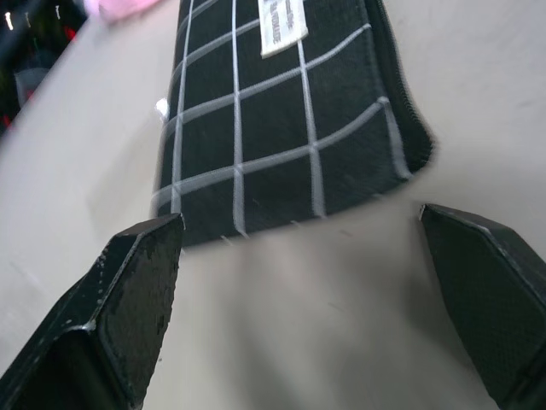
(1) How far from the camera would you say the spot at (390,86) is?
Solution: 0.112 m
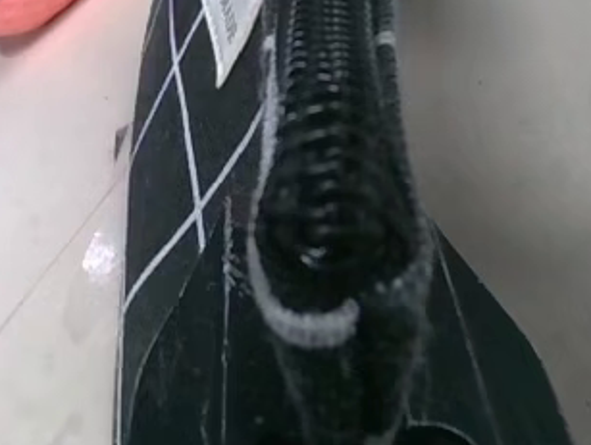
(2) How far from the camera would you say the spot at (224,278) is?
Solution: 0.069 m
